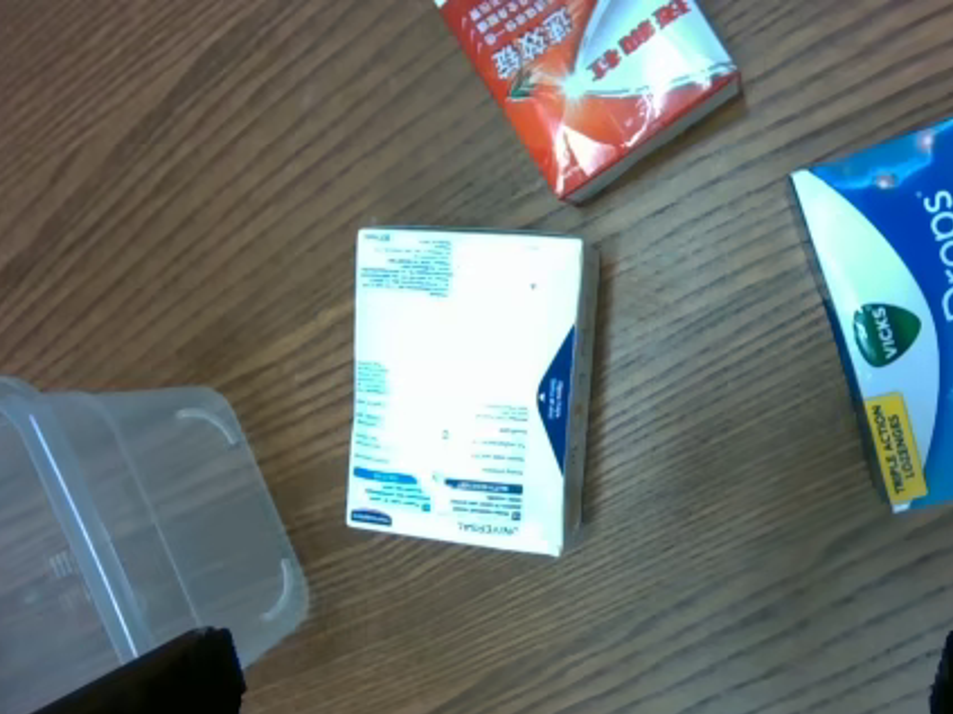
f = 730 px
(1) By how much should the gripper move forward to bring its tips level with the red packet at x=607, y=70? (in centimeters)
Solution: 18.5
